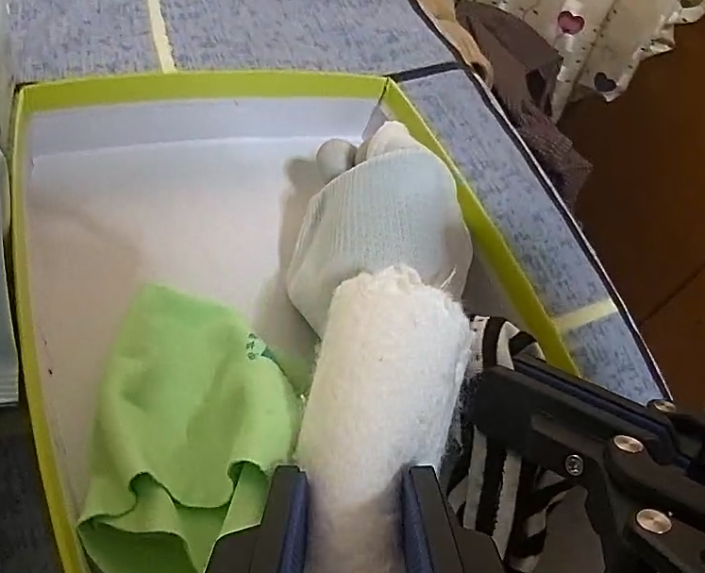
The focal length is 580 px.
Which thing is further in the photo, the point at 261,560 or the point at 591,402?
the point at 591,402

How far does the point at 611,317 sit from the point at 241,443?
172mm

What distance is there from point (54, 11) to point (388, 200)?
22.3cm

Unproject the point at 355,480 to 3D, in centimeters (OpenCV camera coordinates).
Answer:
(0.1, 3.9, 11.3)

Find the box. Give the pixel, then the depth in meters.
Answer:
[27, 309], 0.131 meters

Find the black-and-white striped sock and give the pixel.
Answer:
[499,488]

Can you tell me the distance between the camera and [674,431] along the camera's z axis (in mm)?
124

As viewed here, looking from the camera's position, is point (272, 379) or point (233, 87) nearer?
point (272, 379)

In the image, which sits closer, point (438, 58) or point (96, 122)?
point (96, 122)

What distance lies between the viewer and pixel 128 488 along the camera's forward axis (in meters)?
0.12

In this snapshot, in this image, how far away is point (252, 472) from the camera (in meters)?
0.14

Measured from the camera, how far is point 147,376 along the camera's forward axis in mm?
150

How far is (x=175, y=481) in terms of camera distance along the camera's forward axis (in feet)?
0.43

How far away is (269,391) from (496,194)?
160 mm

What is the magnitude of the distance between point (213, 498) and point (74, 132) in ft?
0.47

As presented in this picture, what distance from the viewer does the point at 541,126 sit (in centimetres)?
75.4

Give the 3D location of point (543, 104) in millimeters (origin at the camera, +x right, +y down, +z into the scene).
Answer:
(296, -289, 845)

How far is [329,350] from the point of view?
0.440 ft

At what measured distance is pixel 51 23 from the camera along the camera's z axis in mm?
248
